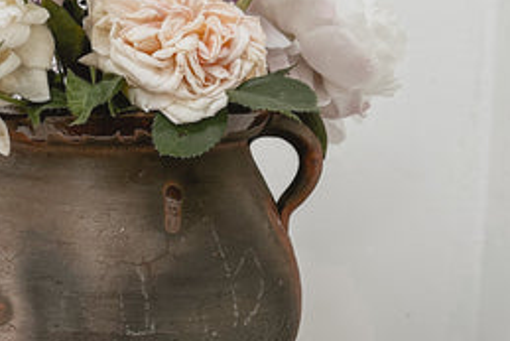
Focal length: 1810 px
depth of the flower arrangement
925 mm

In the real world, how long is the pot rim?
138 mm

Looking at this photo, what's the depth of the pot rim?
979 mm

